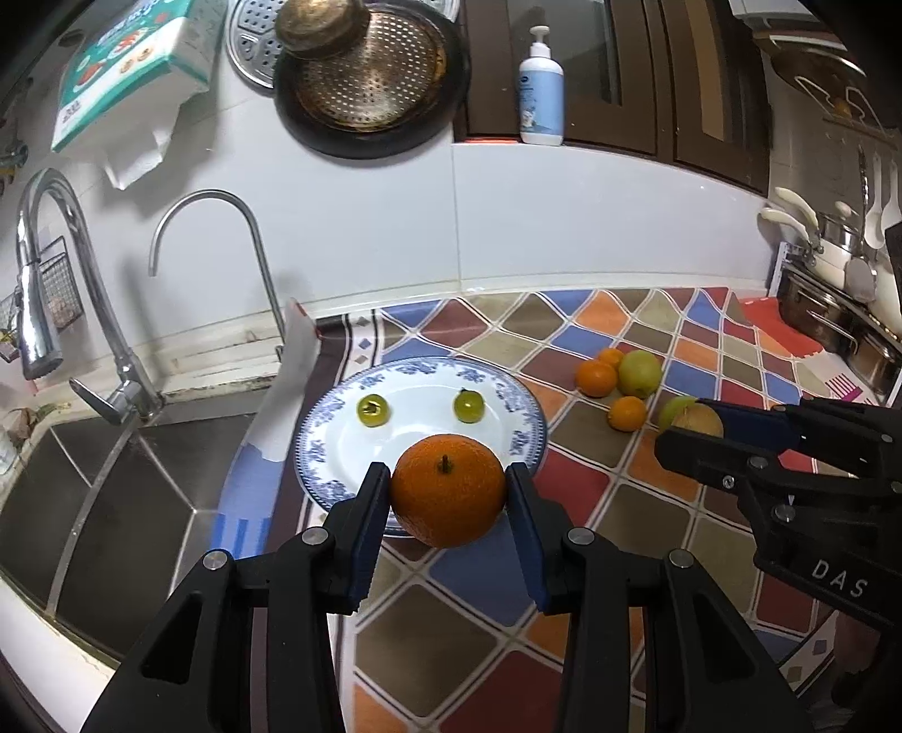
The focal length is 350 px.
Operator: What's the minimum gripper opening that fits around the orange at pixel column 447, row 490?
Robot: 3.8 cm
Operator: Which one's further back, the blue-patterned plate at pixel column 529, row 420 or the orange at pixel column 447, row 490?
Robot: the blue-patterned plate
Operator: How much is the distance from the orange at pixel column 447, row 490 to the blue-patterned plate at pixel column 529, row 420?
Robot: 20.6 cm
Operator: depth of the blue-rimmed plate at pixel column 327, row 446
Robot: 29.0 cm
